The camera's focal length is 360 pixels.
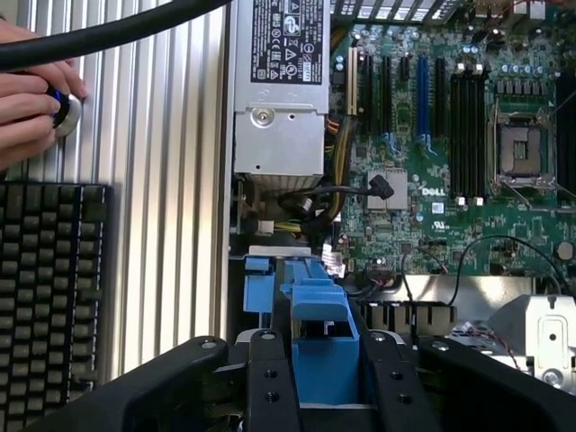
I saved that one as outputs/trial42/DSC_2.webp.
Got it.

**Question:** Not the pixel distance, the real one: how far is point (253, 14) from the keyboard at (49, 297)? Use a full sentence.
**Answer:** Measured in 3D, the distance from point (253, 14) to the keyboard at (49, 297) is 34.5 cm.

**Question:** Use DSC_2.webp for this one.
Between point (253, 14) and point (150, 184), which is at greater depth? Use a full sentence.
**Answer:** Of point (253, 14) and point (150, 184), the one sitting further away is point (150, 184).

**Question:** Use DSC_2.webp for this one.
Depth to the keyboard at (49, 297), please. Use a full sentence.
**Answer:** From the lens, the keyboard at (49, 297) is about 37.2 cm away.

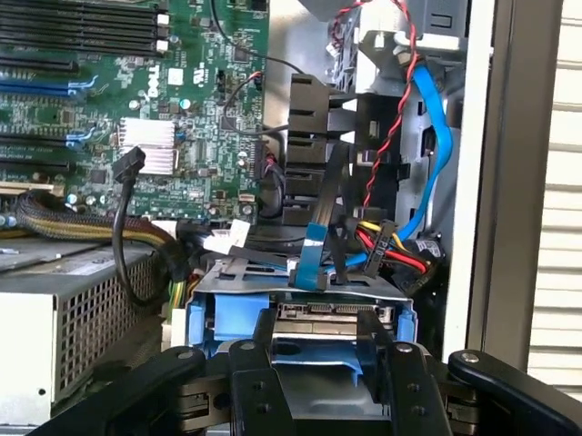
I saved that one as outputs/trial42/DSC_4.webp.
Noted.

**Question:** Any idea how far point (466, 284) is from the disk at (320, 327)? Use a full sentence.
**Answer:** Measured in 3D, the distance from point (466, 284) to the disk at (320, 327) is 7.3 cm.

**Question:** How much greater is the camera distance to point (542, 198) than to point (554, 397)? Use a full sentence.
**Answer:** Point (542, 198) is farther from the camera than point (554, 397) by 8.4 cm.

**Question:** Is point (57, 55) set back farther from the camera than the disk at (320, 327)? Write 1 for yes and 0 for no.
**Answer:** 1

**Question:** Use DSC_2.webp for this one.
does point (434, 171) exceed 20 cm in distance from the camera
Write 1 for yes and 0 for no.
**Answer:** 1

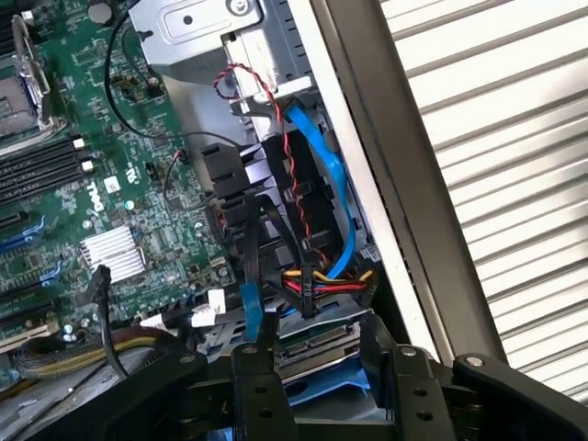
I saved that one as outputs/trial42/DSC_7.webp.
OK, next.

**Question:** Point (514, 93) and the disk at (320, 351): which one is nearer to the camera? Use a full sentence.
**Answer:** Comparing point (514, 93) and the disk at (320, 351), the smaller distance from the camera belongs to the disk at (320, 351).

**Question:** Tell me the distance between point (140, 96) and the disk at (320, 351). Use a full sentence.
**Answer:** Taking depth into account, point (140, 96) and the disk at (320, 351) are 26.9 cm apart.

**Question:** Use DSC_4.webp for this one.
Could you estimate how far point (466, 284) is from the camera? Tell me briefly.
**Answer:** The scene depth at point (466, 284) is 16.7 cm.

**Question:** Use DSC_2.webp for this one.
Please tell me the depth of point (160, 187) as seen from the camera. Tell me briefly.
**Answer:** The range from the camera to point (160, 187) is 41.8 cm.

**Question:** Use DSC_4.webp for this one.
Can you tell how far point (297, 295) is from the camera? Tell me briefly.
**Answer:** The camera sees point (297, 295) at a depth of 18.6 cm.

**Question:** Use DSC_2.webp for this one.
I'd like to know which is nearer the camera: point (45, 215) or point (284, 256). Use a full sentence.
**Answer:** From the camera's viewpoint, the closer of point (45, 215) and point (284, 256) is point (284, 256).

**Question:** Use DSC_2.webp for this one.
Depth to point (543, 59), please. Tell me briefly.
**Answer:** Along the camera's viewing axis, point (543, 59) is 41.0 cm out.

